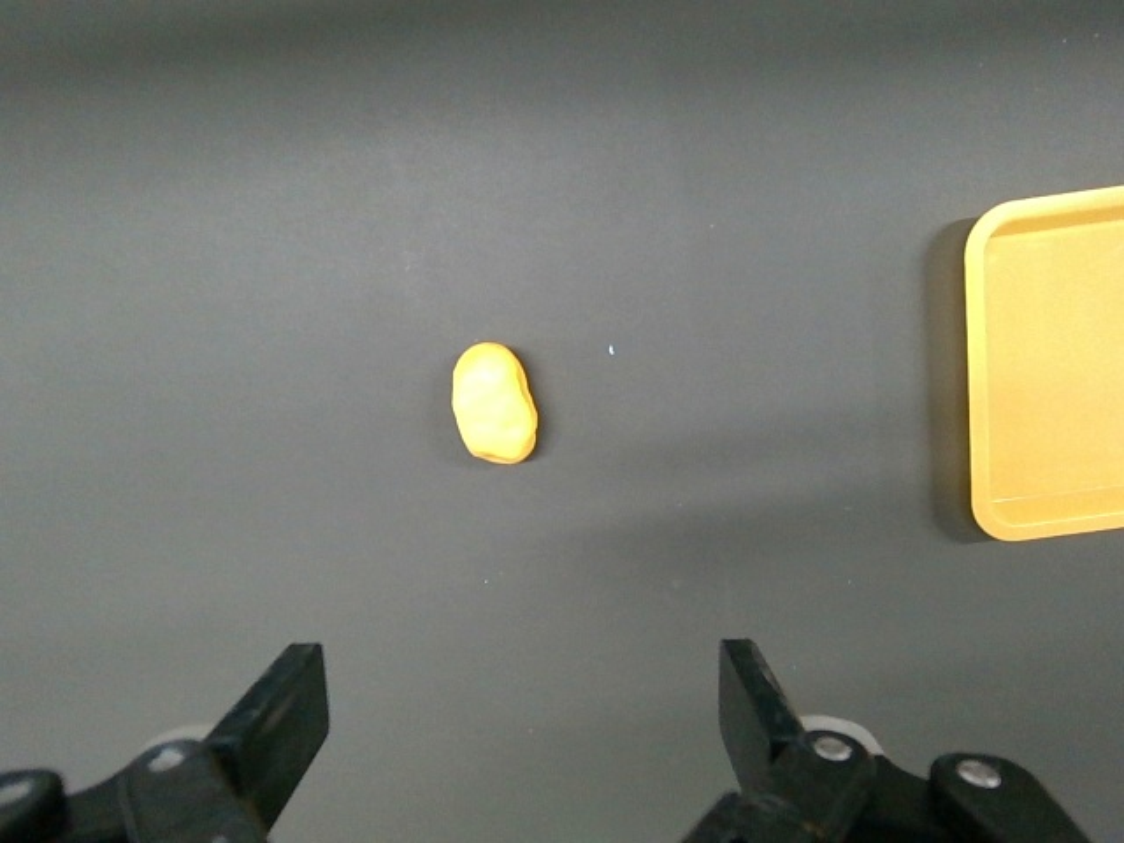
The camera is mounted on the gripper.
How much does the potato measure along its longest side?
9.4 cm
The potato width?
6.2 cm
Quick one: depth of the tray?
53.7 cm
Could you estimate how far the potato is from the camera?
50.5 cm
